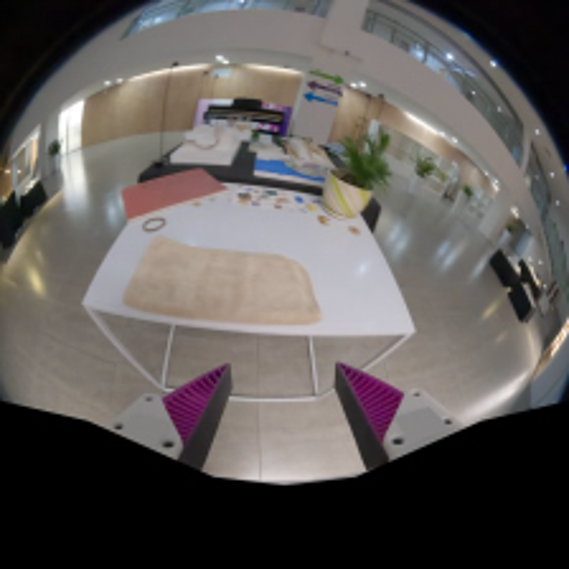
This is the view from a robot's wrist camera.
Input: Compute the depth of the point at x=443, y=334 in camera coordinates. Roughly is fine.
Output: about 1633 mm
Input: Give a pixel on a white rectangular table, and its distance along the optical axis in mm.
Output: x=356, y=295, 533 mm
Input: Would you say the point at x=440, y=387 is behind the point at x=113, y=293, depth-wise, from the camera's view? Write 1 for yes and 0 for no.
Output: 1
